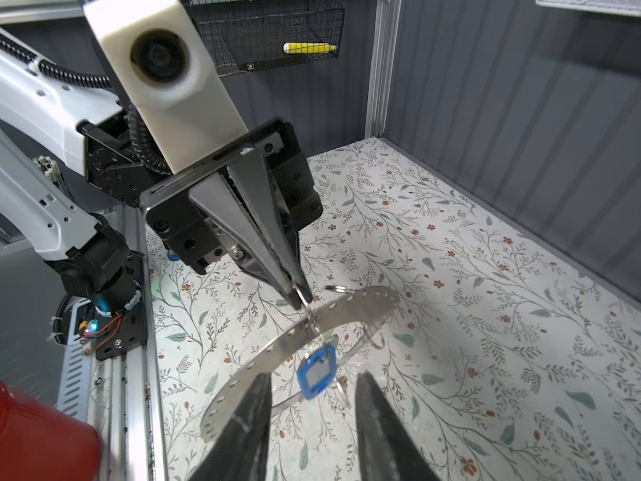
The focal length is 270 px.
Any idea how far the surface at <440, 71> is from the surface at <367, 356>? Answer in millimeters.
approx 635 millimeters
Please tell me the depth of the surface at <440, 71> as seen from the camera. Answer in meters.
0.651 meters or so.
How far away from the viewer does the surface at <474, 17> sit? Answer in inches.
Depth: 21.3 inches.
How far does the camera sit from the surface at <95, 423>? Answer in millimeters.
The camera is 354 millimeters from the surface at <95, 423>.
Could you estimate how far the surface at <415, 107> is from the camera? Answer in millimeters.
I'd estimate 757 millimeters.
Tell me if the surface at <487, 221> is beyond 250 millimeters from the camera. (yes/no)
yes
